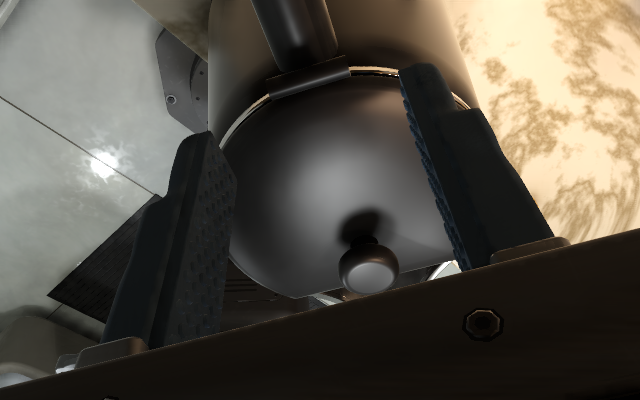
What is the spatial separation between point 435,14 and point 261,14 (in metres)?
0.10

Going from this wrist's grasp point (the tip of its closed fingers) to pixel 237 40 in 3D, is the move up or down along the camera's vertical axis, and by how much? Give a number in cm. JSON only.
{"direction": "up", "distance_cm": 5.0}

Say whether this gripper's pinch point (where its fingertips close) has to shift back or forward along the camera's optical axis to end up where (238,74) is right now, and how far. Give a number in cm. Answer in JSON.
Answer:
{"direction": "forward", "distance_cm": 6.0}

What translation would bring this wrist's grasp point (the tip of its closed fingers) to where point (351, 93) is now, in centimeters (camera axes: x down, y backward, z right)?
(-1.5, -2.4, 1.3)

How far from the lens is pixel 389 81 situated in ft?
0.58

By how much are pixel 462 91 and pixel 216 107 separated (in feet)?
0.33

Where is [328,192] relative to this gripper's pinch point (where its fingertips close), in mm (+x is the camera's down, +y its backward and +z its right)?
(18, -45, 6)

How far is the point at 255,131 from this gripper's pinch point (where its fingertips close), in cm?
3.8

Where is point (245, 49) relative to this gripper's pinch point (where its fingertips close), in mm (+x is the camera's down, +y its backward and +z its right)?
(-43, -68, -29)

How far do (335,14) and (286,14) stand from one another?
44 millimetres

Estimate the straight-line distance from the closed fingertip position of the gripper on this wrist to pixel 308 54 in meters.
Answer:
0.04

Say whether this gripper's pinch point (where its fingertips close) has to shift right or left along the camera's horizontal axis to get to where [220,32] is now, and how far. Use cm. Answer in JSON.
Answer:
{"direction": "left", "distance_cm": 4.8}

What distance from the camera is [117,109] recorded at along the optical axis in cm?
135.4

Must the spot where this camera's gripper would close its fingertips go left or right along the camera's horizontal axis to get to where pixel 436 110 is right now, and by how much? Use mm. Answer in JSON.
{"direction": "right", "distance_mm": 29}

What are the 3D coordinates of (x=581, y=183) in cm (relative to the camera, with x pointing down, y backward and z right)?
(-1.5, -47.2, 23.6)

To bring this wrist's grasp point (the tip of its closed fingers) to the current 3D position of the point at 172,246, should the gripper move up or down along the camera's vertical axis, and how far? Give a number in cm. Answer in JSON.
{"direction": "down", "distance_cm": 3.1}

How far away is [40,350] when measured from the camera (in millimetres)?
1683

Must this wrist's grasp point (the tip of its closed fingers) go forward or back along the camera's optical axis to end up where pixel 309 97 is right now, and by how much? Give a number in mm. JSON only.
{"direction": "forward", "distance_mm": 25}

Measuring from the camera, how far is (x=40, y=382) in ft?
0.25

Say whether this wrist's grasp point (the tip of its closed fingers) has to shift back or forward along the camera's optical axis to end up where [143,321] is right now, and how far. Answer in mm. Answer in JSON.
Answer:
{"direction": "back", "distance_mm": 55}
